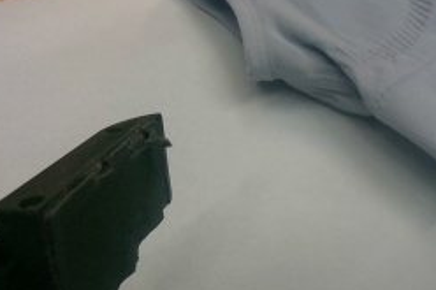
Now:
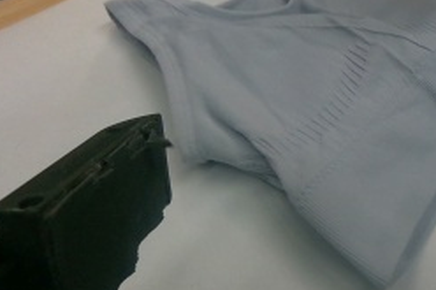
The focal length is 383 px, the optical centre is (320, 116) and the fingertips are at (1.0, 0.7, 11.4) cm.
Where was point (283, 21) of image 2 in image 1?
out of view
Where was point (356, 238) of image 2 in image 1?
out of view
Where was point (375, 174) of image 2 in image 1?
out of view
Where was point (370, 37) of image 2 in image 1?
out of view
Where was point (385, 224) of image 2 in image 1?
out of view
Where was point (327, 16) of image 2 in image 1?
out of view
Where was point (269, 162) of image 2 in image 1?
[344, 69]
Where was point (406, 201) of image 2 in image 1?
out of view
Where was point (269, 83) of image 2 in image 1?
[337, 16]
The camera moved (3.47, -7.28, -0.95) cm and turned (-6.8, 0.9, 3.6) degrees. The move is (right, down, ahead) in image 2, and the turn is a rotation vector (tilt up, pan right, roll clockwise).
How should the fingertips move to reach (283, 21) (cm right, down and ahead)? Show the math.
Match in image 1: out of view, so can't triangulate
Estimated depth ≈ 27.9 cm
Right of the camera = (x − centre x) × depth ÷ focal length = (283 − 320) × 27.9 ÷ 383 = -2.7 cm
Down from the camera = (y − centre y) × depth ÷ focal length = (21 − 116) × 27.9 ÷ 383 = -6.9 cm
From the fingertips = (right, down, depth) − fingertips = (-2.7, -6.9, 27.9) − (1.0, 0.7, 11.4) = (-3.7, -7.6, 16.5) cm
Between the fingers? no
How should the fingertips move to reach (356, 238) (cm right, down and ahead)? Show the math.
Match in image 1: out of view, so can't triangulate
Estimated depth ≈ 17.9 cm
Right of the camera = (x − centre x) × depth ÷ focal length = (356 − 320) × 17.9 ÷ 383 = 1.7 cm
Down from the camera = (y − centre y) × depth ÷ focal length = (238 − 116) × 17.9 ÷ 383 = 5.7 cm
From the fingertips = (right, down, depth) − fingertips = (1.7, 5.7, 17.9) − (1.0, 0.7, 11.4) = (0.7, 5.0, 6.5) cm
Between the fingers? no
